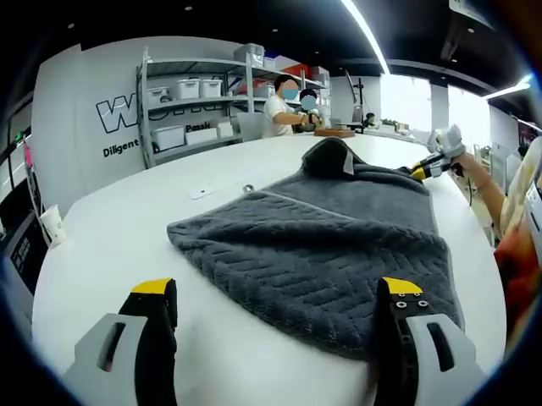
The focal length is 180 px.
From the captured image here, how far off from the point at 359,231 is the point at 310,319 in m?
0.106

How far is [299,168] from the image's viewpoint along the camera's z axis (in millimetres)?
489

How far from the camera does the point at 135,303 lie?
6.4 centimetres

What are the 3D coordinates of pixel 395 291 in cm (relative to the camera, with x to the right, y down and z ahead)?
(7.3, 5.4, 7.9)

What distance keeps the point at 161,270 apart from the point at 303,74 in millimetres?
4064

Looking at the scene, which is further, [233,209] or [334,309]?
[233,209]

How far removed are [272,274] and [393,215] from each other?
0.213 m

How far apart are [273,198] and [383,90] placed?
6.344m

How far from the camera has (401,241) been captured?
0.157 meters

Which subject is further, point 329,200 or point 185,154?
point 185,154

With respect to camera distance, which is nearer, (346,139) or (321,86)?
(346,139)

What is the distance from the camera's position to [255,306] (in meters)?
0.126

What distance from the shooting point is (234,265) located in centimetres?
16.3

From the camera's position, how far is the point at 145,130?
137.6 centimetres

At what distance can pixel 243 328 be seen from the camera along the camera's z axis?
11.4 cm

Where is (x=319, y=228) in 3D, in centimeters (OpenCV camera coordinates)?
(4.7, 2.8, 18.2)

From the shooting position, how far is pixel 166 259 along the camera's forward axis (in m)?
0.186

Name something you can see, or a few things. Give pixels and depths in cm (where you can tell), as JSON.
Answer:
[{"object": "table stand metal shelves", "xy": [195, 101], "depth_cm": 168.4}, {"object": "white table", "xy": [169, 220]}]
